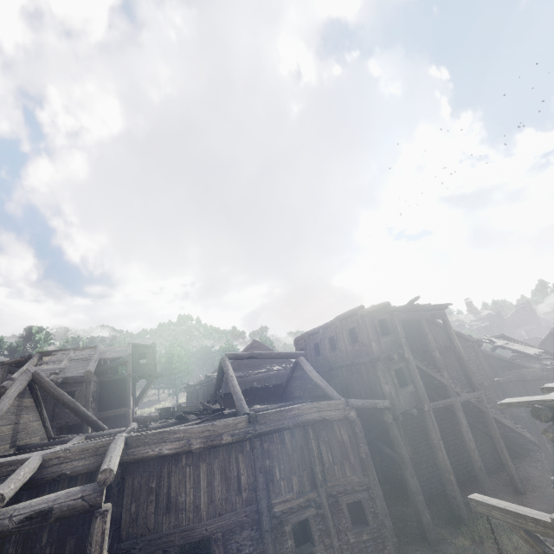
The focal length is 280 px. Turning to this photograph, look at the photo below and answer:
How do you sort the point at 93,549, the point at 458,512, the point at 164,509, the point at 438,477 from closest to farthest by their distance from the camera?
the point at 93,549 < the point at 164,509 < the point at 458,512 < the point at 438,477

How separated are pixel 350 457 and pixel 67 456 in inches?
410

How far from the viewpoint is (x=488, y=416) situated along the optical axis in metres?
16.2

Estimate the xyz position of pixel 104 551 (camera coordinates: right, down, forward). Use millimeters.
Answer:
(-4233, 6736, 6789)

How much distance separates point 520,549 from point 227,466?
11.4 m

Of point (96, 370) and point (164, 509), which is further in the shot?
point (96, 370)

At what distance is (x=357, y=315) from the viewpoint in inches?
640

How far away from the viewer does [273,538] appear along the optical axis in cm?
972

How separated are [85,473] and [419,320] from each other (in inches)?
701

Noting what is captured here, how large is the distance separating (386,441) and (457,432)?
15.5ft

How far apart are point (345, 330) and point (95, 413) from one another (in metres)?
20.8

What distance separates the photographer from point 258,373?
30266mm

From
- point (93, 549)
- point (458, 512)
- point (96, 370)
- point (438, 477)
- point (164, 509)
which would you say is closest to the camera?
point (93, 549)

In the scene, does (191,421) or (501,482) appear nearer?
(191,421)

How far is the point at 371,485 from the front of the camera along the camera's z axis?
38.2 feet

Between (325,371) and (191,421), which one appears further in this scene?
(325,371)

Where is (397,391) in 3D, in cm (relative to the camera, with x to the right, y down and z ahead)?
(634, 602, 1455)

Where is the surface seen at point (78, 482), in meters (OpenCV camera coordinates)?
(-6.23, 6.45, 8.69)

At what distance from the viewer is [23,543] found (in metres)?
7.78

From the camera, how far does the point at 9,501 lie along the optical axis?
805cm

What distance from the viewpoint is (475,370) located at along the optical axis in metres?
20.5

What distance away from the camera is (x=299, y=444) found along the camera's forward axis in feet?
37.4

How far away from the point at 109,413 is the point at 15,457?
15.6 meters
